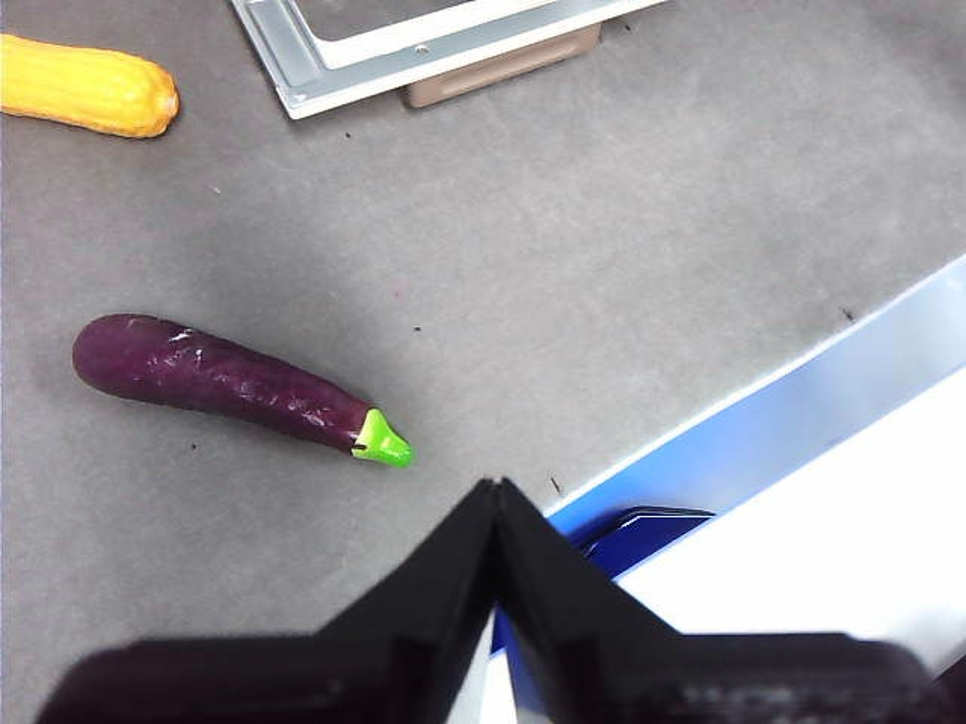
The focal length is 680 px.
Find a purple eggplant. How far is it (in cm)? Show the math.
Position in the image: (234, 386)
Edge pixels: (74, 341), (387, 420)
Apparent span = √((387 − 74)² + (420 − 341)²) = 323 px
Physical span ≈ 15.3 cm
Distance = focal length × physical span ÷ apparent span = 680 × 15.3 ÷ 323 = 32.2 cm
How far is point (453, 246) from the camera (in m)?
0.41
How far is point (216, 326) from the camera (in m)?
0.38
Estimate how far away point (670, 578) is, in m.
0.38
